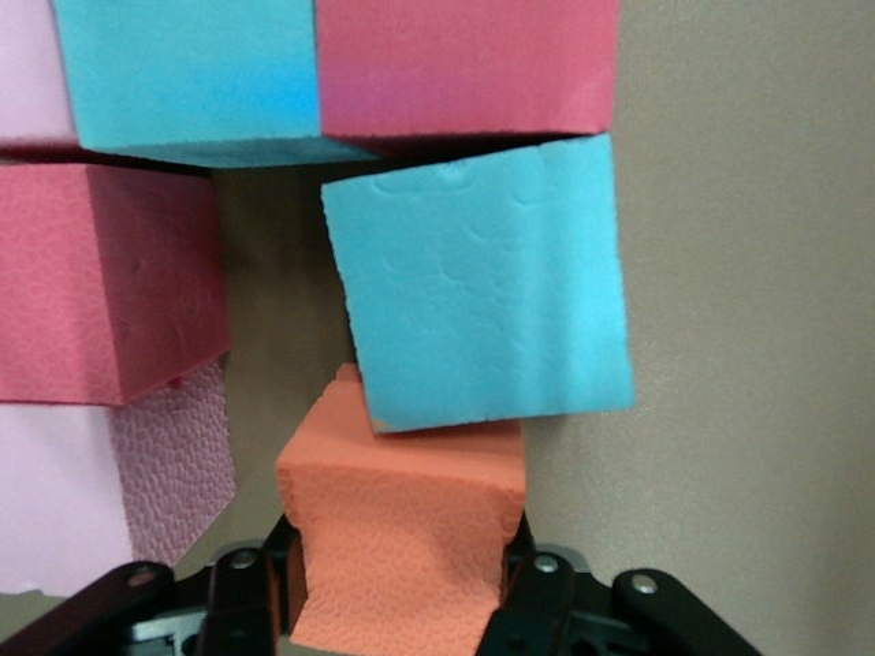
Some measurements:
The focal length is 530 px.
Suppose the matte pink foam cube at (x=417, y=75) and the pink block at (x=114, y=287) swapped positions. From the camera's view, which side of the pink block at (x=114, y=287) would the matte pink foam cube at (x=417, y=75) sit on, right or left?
left
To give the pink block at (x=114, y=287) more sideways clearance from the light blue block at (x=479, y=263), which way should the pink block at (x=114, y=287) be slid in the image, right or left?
left
